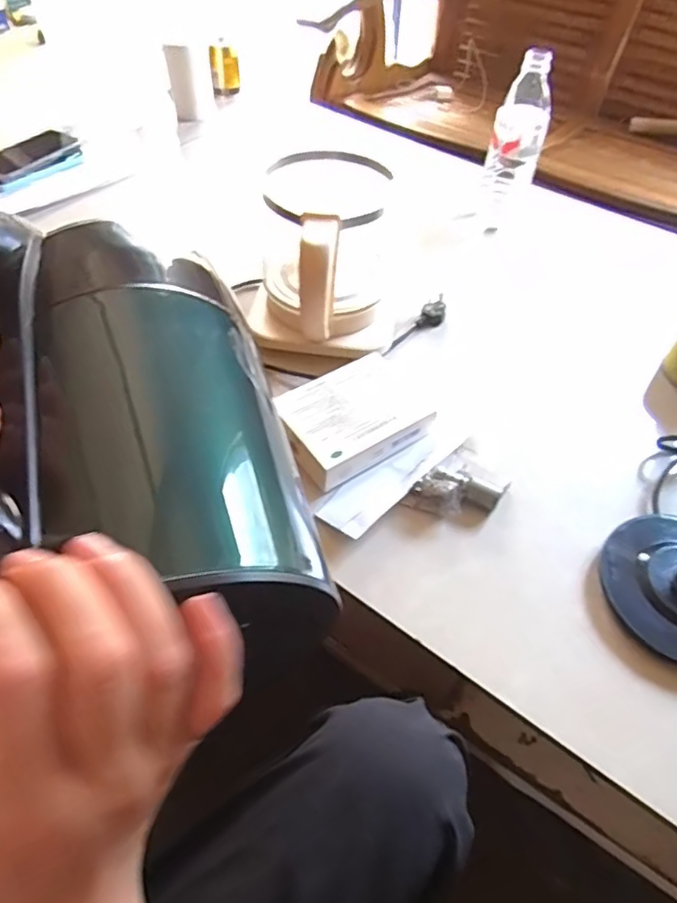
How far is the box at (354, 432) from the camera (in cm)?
60.5
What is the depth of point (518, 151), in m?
0.811
